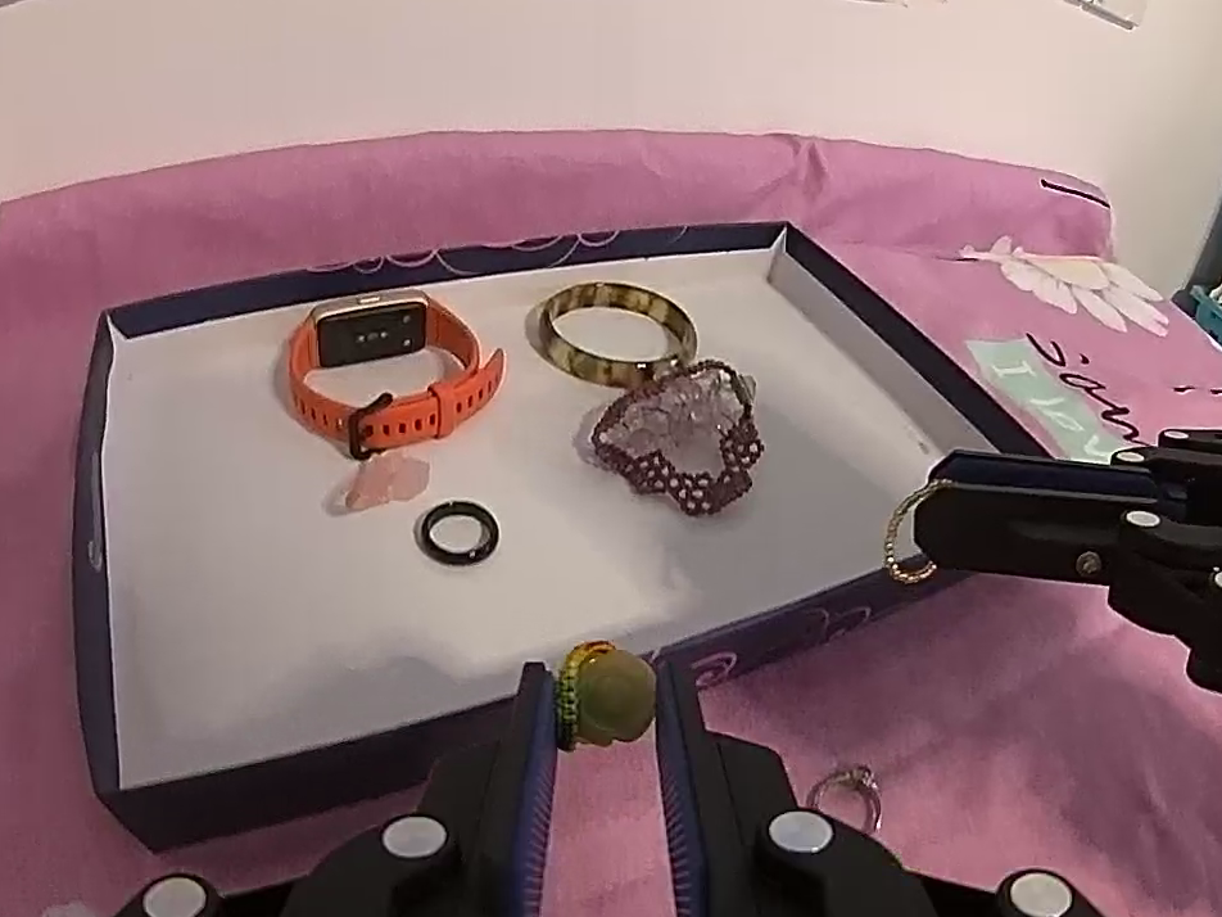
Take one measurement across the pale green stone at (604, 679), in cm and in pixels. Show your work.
True size ≈ 1.8 cm
Edge pixels: (603, 642), (608, 746)
Size in pixels = √((608 − 603)² + (746 − 642)²) = 104 px
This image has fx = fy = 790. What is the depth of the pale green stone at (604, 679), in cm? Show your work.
Depth = focal length × true size / size in pixels = 790 × 1.8 / 104 = 13.7 cm
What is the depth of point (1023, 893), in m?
0.065
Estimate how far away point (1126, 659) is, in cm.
22.6
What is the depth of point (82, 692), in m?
0.138
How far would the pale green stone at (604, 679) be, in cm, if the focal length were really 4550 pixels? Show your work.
Depth = focal length × true size / size in pixels = 4550 × 1.8 / 104 = 78.8 cm
